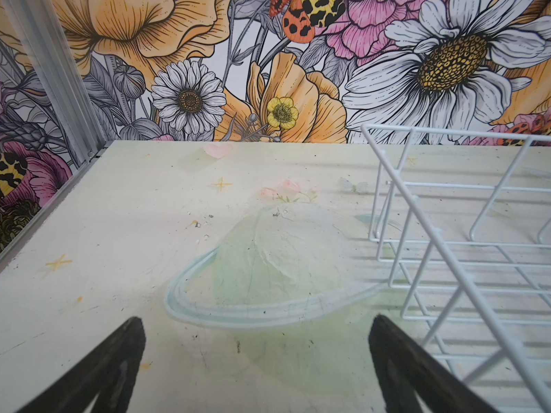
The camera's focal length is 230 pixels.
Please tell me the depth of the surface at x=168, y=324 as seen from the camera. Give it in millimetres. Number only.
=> 190
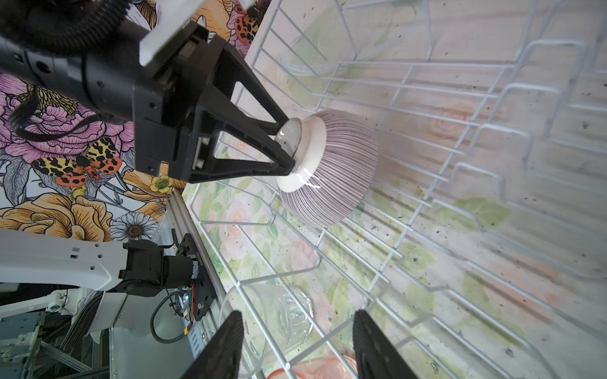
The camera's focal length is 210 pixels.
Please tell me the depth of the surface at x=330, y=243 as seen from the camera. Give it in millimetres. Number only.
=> 278
